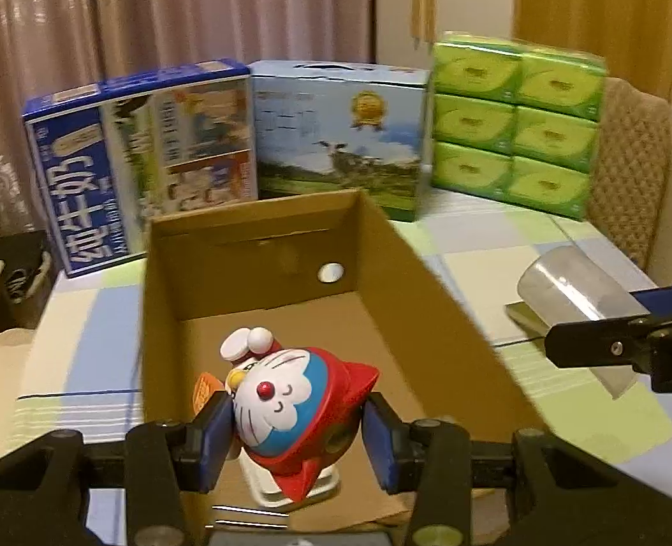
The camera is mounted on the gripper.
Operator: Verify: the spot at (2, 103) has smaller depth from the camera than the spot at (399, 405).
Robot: no
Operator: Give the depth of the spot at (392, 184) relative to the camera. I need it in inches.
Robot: 25.5 in
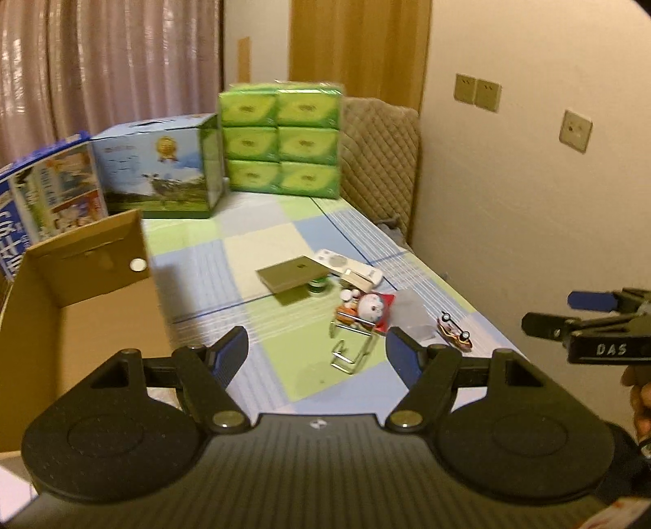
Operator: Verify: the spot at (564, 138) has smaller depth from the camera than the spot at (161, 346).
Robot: no
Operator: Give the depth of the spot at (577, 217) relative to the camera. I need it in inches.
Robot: 22.5 in
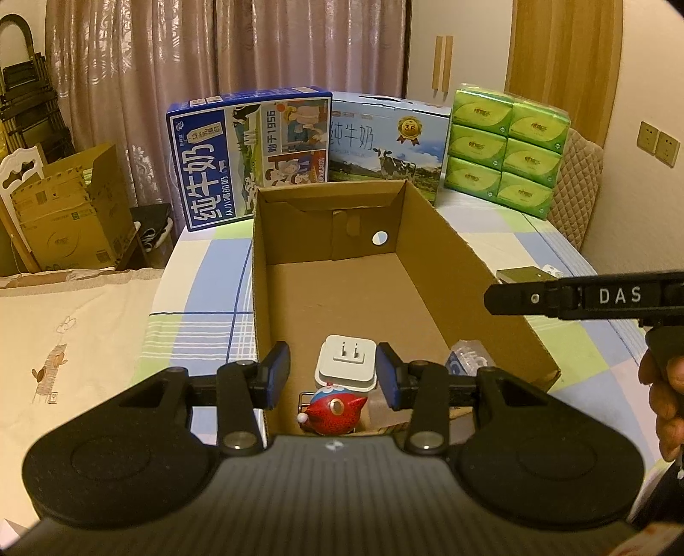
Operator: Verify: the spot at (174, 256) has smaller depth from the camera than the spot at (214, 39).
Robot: yes
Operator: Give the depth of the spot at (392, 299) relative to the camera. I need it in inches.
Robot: 16.7 in
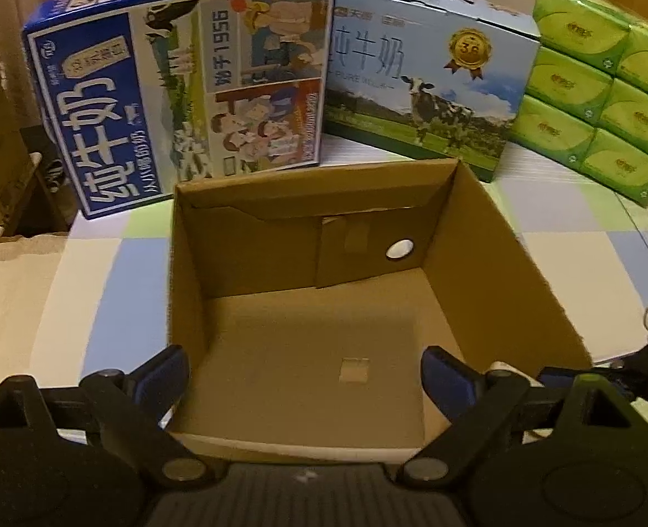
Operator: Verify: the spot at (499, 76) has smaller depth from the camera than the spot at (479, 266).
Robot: no
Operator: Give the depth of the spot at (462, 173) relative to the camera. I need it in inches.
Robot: 11.5 in
